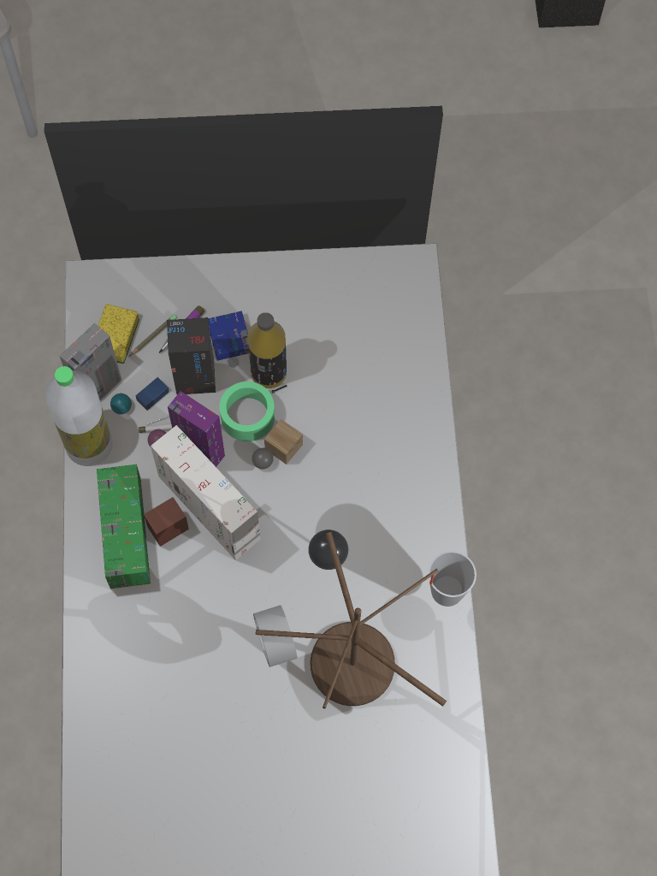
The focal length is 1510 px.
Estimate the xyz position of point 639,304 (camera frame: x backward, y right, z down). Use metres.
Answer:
(-3.959, 0.817, -0.349)

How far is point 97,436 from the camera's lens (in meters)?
2.695

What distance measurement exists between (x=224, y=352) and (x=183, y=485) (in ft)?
1.080

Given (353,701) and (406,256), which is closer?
(353,701)

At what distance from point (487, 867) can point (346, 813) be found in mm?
253

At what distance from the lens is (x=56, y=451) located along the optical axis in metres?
3.785

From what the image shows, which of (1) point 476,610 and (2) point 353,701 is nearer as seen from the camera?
(2) point 353,701

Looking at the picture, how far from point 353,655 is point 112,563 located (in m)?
0.454

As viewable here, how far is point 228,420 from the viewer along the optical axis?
2.779 meters

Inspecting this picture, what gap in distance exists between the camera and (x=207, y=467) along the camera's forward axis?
2630 millimetres

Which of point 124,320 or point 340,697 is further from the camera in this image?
point 124,320

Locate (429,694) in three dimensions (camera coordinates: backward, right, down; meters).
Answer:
(-2.453, 0.165, 0.417)

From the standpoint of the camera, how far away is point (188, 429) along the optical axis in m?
2.670

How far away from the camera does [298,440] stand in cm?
276.4

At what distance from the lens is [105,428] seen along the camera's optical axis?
2719mm

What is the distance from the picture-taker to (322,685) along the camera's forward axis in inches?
103.44

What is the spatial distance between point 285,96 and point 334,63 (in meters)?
0.177
